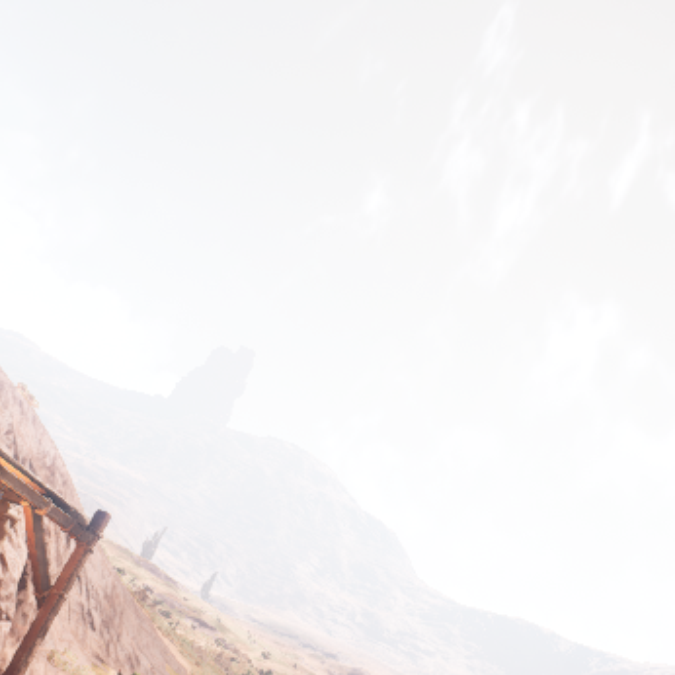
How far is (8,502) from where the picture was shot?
470 inches

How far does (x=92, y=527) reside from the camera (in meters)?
10.9

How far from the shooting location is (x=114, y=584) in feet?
50.8

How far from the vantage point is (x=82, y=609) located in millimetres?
13728

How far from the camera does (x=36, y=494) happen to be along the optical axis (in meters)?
9.89

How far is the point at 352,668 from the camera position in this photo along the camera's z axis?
2338 inches

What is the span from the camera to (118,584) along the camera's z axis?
16021 mm

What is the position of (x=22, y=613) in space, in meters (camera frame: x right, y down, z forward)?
(-6.41, 5.70, 12.03)

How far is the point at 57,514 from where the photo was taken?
10.3 m

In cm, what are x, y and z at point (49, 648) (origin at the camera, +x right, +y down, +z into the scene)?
(-591, 646, 1202)

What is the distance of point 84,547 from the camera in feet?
35.3
